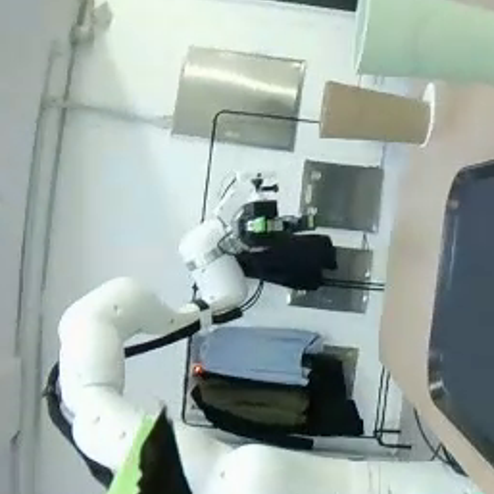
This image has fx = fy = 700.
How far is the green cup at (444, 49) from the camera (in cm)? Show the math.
Real size: about 7.2 cm
Edge pixels: (441, 79), (451, 0)
Size in the image = sqrt((451 - 441)^2 + (79 - 0)^2) = 80 px
Distance = focal length * real size / size in the image = 700 * 7.2 / 80 = 63.0 cm
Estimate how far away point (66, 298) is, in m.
4.30
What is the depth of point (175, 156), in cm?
435.4
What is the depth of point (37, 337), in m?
4.21
